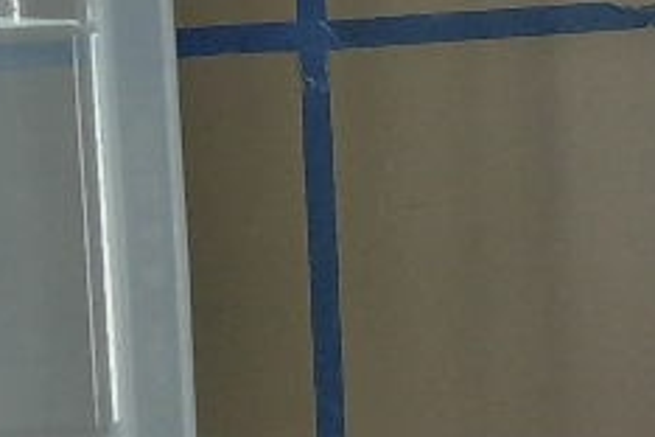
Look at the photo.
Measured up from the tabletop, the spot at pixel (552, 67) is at 0.000 m.
